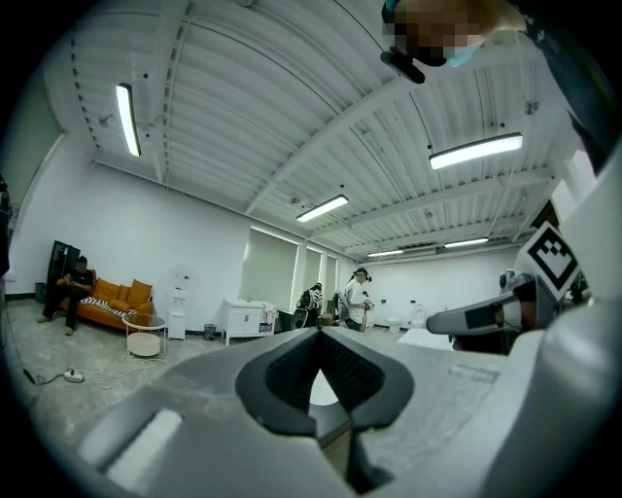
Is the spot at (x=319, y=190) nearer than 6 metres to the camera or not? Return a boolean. true
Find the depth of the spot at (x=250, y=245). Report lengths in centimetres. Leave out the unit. 322.2
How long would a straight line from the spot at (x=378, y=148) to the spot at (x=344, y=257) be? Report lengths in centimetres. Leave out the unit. 422.1
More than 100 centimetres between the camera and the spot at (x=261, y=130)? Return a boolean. true
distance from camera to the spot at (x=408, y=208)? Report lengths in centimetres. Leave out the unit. 223.9
